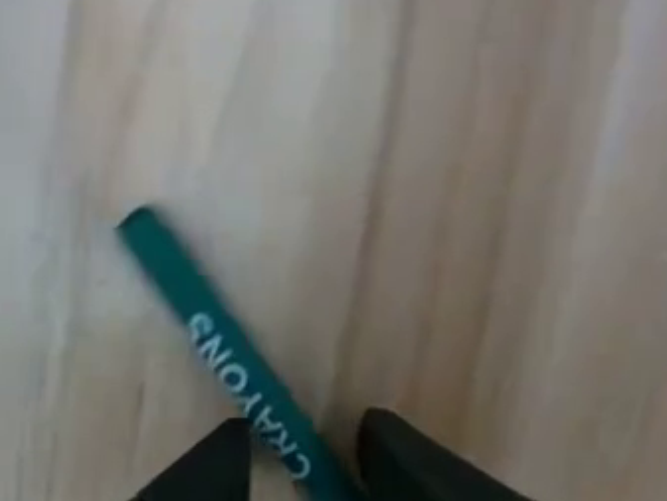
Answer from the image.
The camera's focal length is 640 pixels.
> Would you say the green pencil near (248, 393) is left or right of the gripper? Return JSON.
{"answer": "left"}
